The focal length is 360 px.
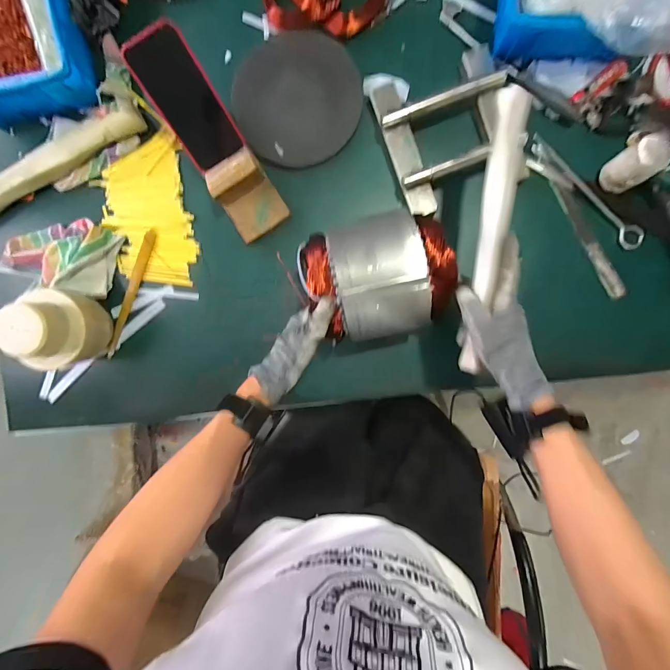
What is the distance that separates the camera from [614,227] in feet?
1.703

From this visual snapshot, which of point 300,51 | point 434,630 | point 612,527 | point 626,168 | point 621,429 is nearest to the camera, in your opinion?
point 434,630

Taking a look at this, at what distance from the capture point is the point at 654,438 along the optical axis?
125.3 centimetres

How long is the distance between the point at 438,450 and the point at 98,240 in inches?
23.35

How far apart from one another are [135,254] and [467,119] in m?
0.548

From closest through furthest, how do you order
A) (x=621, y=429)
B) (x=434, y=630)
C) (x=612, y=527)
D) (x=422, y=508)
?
(x=434, y=630) < (x=612, y=527) < (x=422, y=508) < (x=621, y=429)

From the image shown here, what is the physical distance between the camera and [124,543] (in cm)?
29.3

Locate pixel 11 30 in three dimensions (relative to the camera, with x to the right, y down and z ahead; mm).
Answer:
(-467, -441, 515)

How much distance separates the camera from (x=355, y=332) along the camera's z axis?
0.427 meters

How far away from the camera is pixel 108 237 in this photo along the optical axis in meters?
0.559

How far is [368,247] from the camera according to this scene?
404mm

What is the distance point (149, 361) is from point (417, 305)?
1.462 feet

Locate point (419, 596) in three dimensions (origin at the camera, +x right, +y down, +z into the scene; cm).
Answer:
(5.2, 16.2, 22.1)

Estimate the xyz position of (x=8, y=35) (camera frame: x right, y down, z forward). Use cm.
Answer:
(-47.2, -43.3, 51.5)

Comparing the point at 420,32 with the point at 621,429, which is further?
the point at 621,429

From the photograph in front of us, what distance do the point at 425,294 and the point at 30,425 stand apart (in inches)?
25.58

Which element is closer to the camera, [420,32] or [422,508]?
[422,508]

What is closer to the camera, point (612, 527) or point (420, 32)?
point (612, 527)

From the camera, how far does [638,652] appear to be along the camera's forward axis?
0.257m

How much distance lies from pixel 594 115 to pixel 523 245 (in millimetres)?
193

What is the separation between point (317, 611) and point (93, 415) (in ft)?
1.817

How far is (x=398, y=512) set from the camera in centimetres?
37.3

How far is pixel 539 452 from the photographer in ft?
1.147
